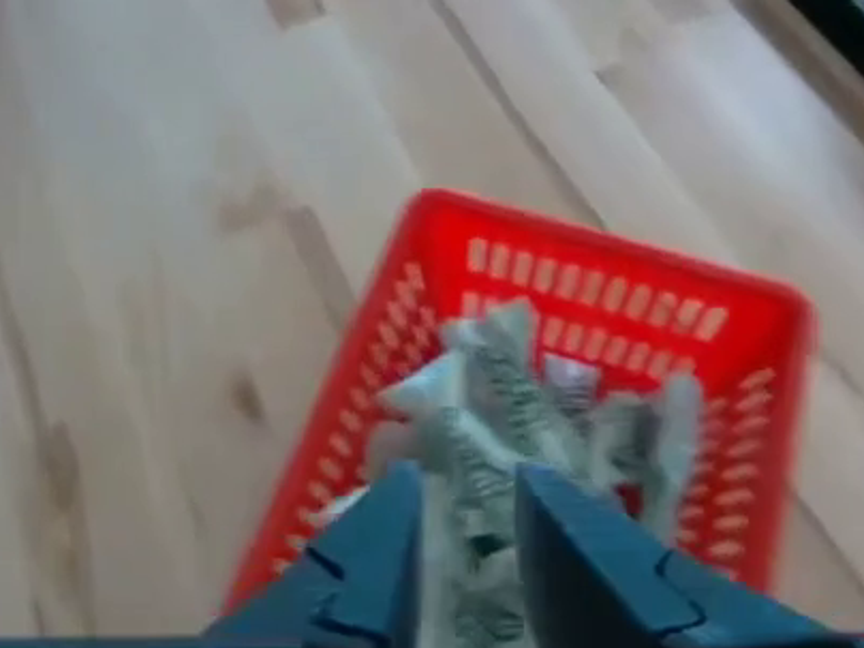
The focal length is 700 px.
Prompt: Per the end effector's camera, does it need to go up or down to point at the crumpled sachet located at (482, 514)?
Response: Down

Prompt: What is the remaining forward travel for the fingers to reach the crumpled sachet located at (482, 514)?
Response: ~6.2 centimetres

